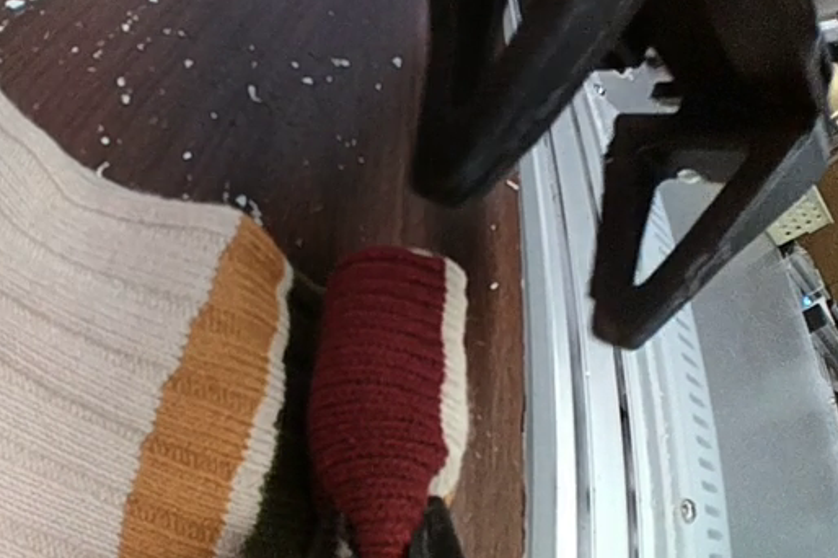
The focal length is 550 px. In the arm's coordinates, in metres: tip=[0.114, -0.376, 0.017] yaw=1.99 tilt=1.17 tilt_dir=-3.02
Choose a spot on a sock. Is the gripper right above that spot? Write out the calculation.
Sock: pixel (388, 415)
Where the gripper would land: (385, 519)
Gap right in the image ≈ -0.010 m
Gap up in the image ≈ 0.015 m
Image right, in the arm's axes = (cos(yaw), sin(yaw)) = (cos(1.99), sin(1.99)) = (-0.407, 0.913)
Image up, in the arm's axes = (-sin(yaw), cos(yaw)) = (-0.913, -0.407)
Move = gap right × image right + gap up × image up = -0.010 × (-0.407, 0.913) + 0.015 × (-0.913, -0.407) = (-0.010, -0.015) m
New position = tip + move = (0.114, -0.376) + (-0.010, -0.015) = (0.104, -0.391) m
Distance to move = √((-0.010)² + (-0.015)²) = 0.018 m
Lined up (within 0.02 m)? 0.018 < 0.02, so yes
